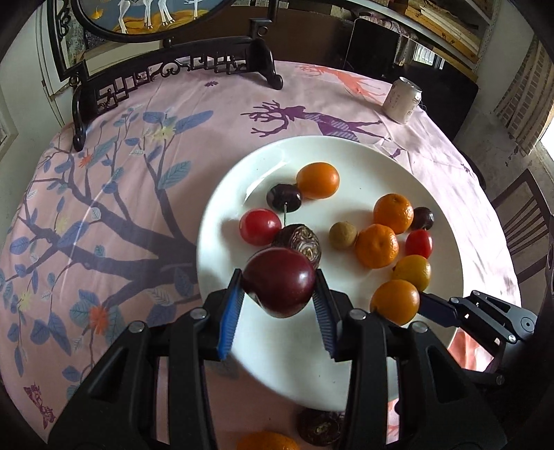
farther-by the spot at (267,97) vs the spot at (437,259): 13.3 centimetres
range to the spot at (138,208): 18.1 centimetres
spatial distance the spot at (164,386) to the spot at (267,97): 39.5 centimetres
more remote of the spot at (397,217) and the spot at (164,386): The spot at (397,217)
